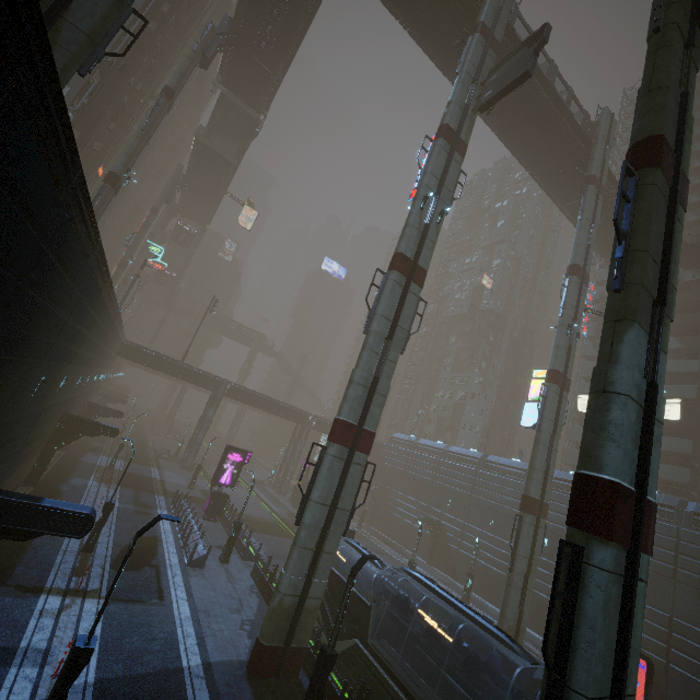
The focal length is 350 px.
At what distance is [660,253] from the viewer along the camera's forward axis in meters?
8.61

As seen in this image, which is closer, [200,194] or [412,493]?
[412,493]

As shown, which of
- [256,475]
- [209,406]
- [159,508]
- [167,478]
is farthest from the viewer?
[256,475]

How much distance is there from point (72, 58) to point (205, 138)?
37604 mm

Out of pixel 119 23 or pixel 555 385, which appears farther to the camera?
pixel 555 385

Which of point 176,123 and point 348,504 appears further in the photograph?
point 176,123

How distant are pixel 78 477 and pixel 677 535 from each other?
45971 mm

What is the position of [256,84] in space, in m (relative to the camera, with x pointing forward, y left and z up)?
(37.38, 9.99, 28.32)

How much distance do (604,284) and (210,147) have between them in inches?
2282

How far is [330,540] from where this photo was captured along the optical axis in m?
15.1

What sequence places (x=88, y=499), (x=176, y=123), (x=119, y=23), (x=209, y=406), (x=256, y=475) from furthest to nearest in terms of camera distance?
(x=176, y=123)
(x=256, y=475)
(x=209, y=406)
(x=88, y=499)
(x=119, y=23)

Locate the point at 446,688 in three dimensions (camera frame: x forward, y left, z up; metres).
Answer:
(13.78, -3.81, -13.33)

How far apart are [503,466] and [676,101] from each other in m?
36.7

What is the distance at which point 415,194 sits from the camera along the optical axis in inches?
822

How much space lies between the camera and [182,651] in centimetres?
1334

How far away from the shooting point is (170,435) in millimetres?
68562

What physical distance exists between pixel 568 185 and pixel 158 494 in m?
49.4

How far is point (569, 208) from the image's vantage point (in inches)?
1518

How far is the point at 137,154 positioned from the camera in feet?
93.1

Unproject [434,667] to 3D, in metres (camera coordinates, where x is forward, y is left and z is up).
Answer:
(13.73, -3.32, -12.46)

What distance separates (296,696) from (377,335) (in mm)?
14677

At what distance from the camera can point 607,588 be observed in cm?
640

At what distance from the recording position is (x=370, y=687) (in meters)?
13.6
